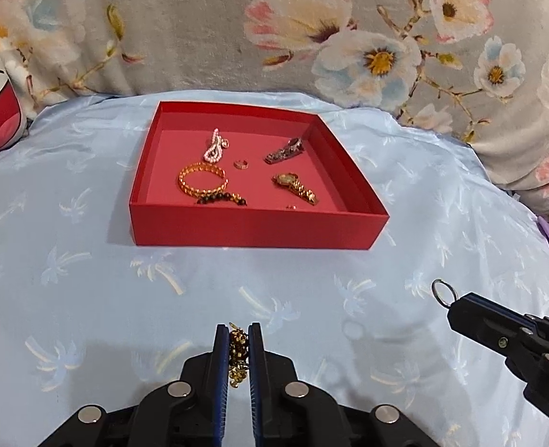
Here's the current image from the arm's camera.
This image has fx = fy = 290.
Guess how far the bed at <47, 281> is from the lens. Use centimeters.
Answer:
About 18.8 cm from the camera.
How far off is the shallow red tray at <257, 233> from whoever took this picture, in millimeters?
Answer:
Roughly 259 mm.
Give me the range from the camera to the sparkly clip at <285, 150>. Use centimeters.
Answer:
Approximately 41.1 cm.
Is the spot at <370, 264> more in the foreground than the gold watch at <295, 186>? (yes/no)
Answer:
Yes.
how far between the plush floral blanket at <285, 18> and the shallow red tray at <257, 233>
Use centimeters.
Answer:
About 39.4 cm, straight-line.
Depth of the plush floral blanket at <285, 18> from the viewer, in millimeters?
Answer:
It's 413 mm away.
